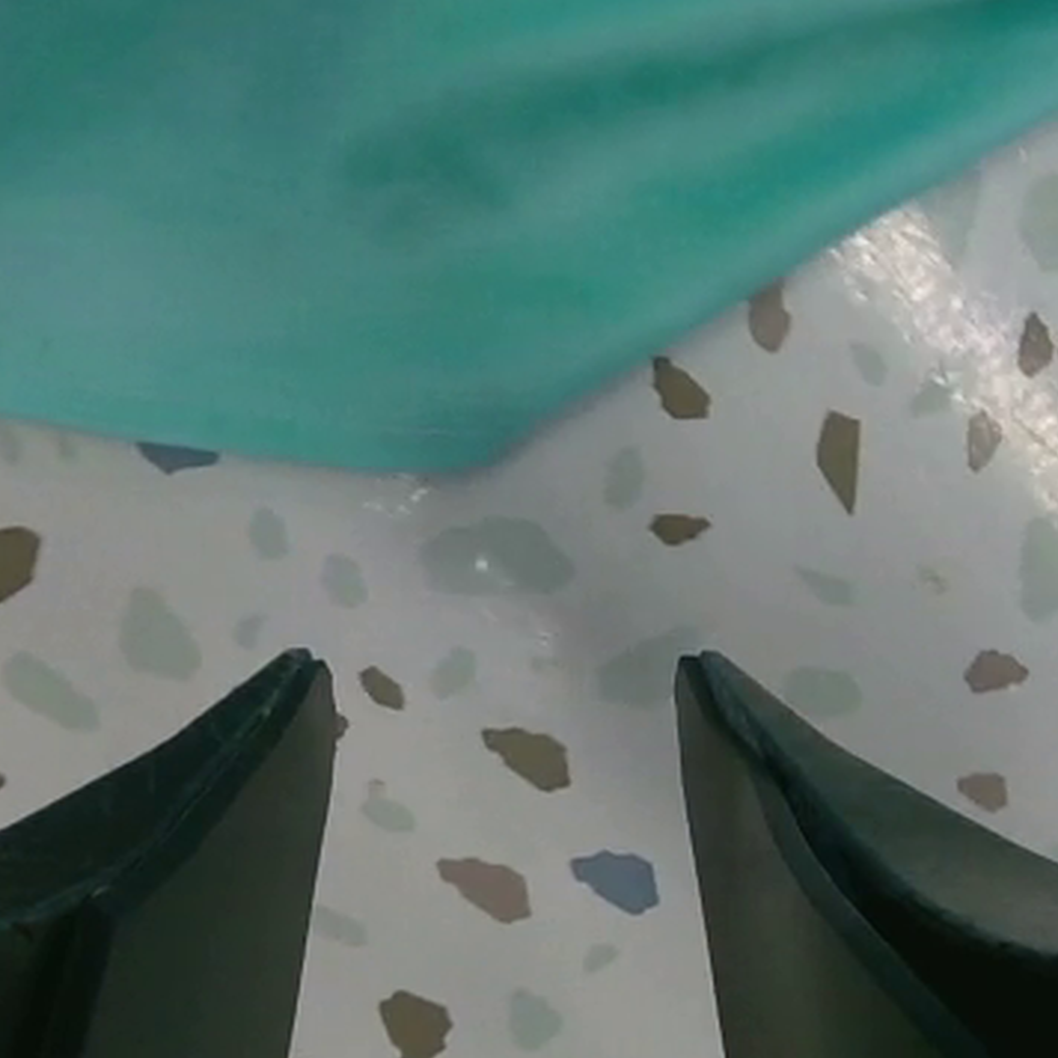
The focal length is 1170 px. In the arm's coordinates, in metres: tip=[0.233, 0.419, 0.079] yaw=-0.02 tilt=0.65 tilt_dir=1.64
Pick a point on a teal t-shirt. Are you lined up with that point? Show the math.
Teal t-shirt: at (286, 129)
Spot straight below the gripper: (531, 545)
Gap right in the image ~ -0.041 m
Gap up in the image ~ 0.073 m
Image right, in the arm's axes = (cos(yaw), sin(yaw)) = (cos(-0.02), sin(-0.02)) = (1.000, -0.020)
Image up, in the arm's axes = (-sin(yaw), cos(yaw)) = (0.020, 1.000)
Move = gap right * image right + gap up * image up = -0.041 * (1.000, -0.020) + 0.073 * (0.020, 1.000) = (-0.040, 0.074) m
Target = tip + move = (0.233, 0.419) + (-0.040, 0.074) = (0.193, 0.493) m
Length of the move = sqrt((-0.040)**2 + 0.074**2) = 0.084 m
Lined up (within 0.02 m)? 0.084 >= 0.02, so no
